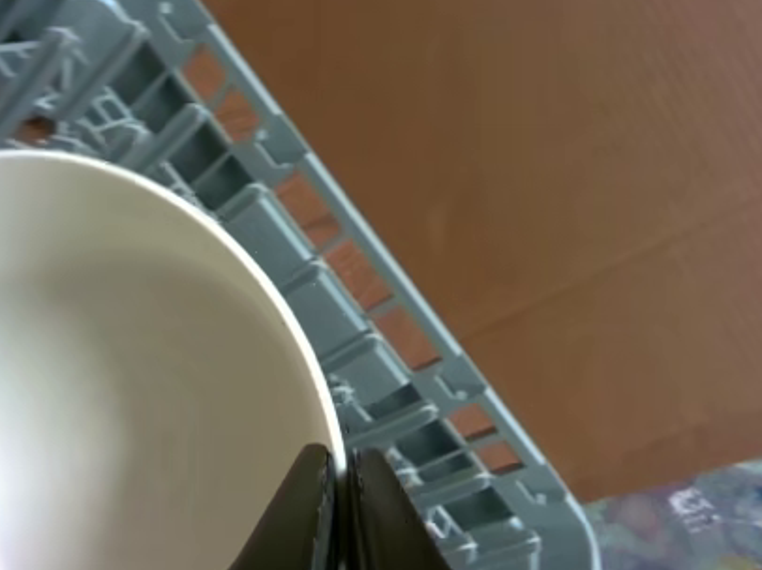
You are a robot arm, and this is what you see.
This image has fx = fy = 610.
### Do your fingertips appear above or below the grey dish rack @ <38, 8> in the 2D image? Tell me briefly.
The fingertips appear below the grey dish rack @ <38, 8> in the 2D image.

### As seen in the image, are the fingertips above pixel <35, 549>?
Yes.

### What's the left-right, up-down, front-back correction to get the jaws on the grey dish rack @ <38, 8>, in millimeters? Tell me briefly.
170 millimeters left, 58 millimeters up and 290 millimeters forward from the fingertips.

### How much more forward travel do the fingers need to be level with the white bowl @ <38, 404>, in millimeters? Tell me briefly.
Close to 34 millimeters.

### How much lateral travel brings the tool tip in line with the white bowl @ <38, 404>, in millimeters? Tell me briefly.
I'd say 66 millimeters left.

